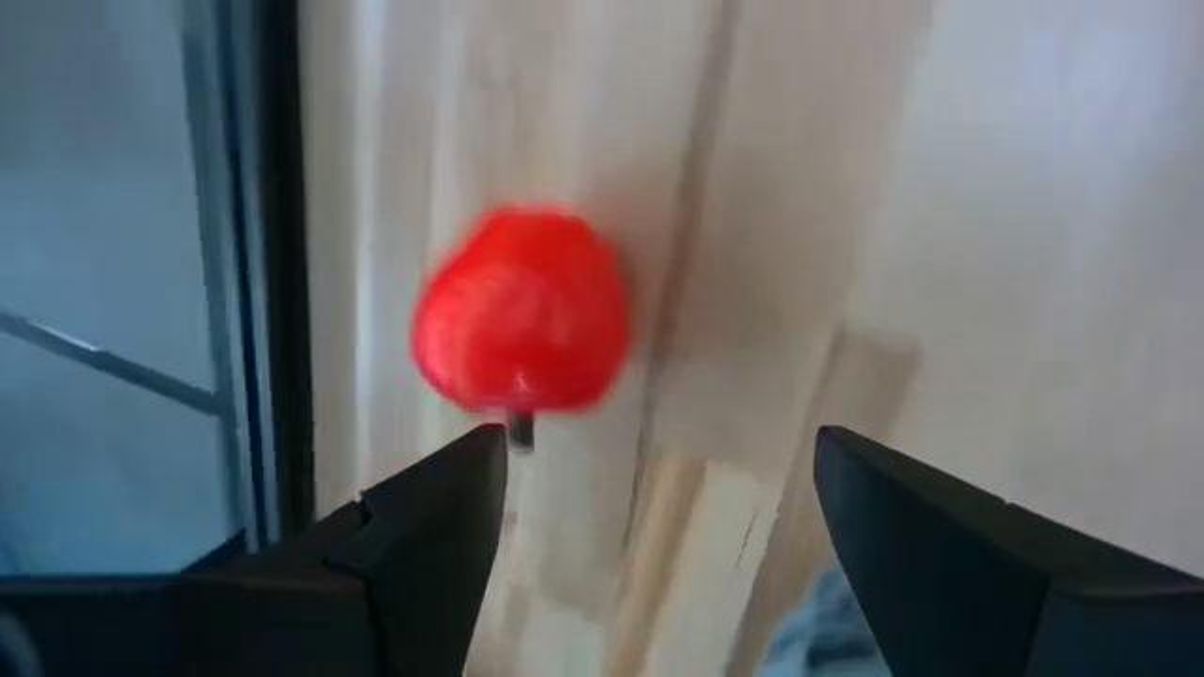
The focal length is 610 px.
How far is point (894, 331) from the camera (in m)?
0.16
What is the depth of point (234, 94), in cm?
19.5
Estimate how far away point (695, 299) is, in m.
0.18
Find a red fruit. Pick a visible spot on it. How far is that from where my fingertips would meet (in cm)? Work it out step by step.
Where the fingertips would meet: at (663, 451), depth: about 11.0 cm
Red fruit: at (520, 316), depth: about 15.2 cm
Forward = object depth - fingertip depth = 15.2 - 11.0 = 4.2 cm
Right of the fingertips: about -3.2 cm
Down from the fingertips: about -2.6 cm
Distance = sqrt(forward^2 + right^2 + down^2) = sqrt(4.2^2 + (-3.2)^2 + (-2.6)^2) = 5.9 cm
